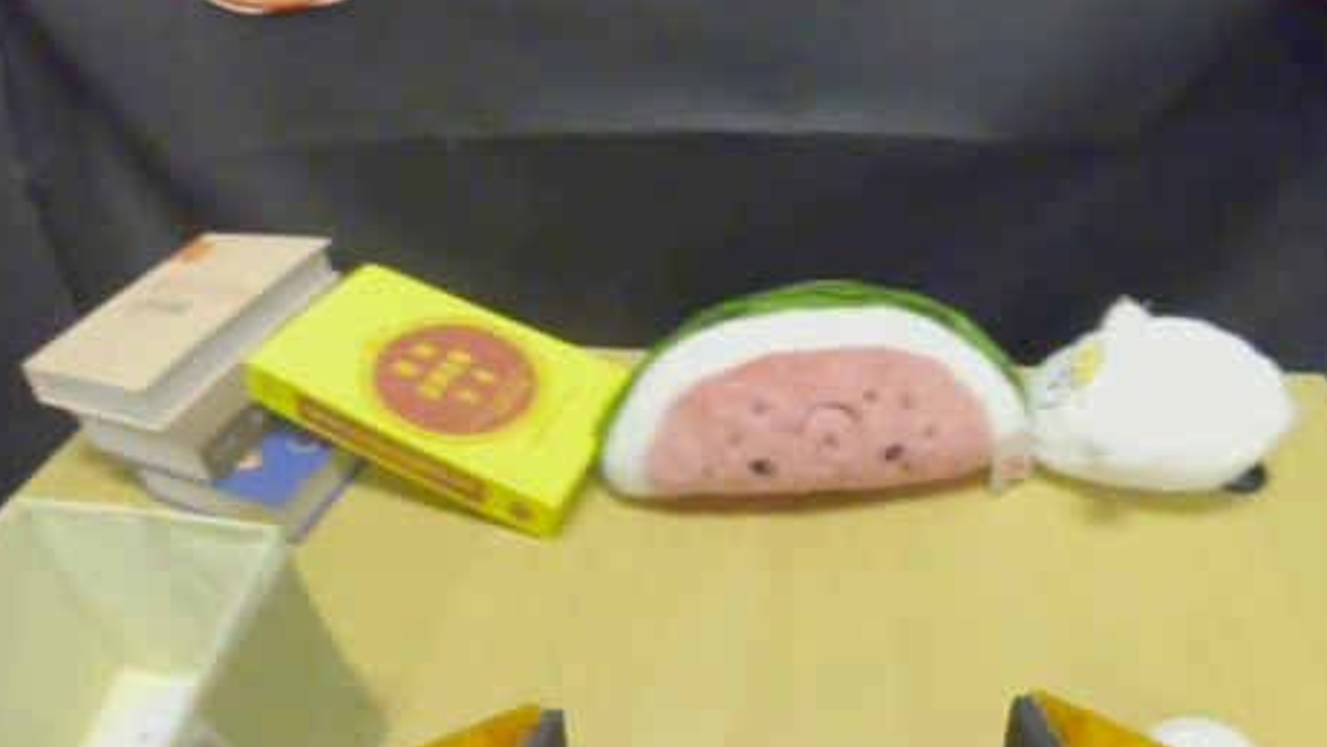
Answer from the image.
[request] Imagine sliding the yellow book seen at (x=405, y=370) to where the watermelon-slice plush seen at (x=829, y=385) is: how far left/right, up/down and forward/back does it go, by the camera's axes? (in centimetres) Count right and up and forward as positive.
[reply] [30.7, -0.8, -3.2]
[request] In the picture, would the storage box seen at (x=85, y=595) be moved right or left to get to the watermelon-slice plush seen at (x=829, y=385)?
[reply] right
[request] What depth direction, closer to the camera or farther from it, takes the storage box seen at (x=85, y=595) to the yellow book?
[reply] farther
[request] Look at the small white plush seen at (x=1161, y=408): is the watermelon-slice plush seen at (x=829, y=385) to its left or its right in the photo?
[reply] left
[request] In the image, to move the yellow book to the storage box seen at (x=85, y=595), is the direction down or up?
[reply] down
